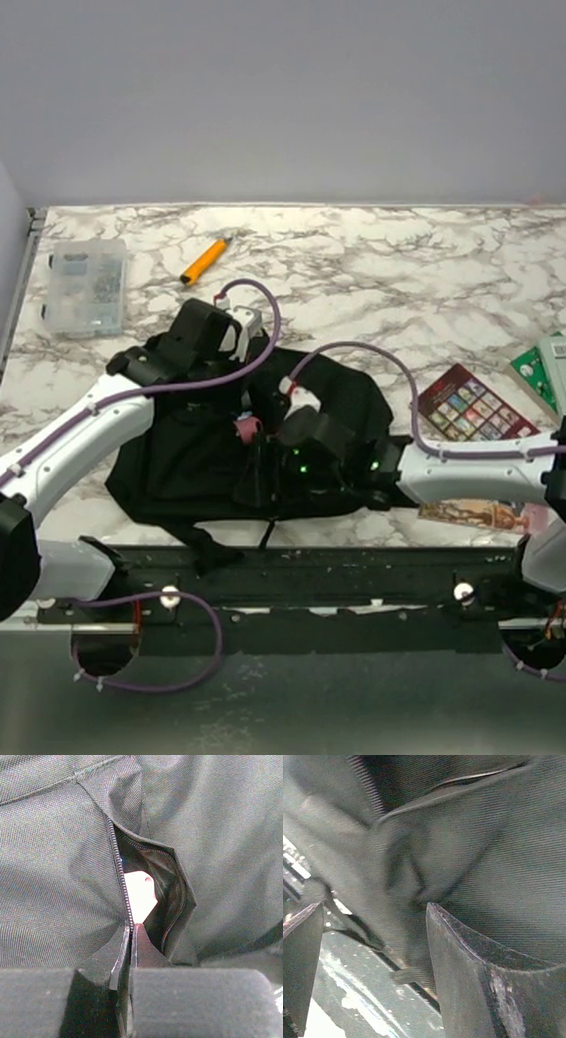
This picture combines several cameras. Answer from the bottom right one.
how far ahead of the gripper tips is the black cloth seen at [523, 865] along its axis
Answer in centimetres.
0.5 centimetres
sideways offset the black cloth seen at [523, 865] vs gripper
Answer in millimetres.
Right by 72 millimetres
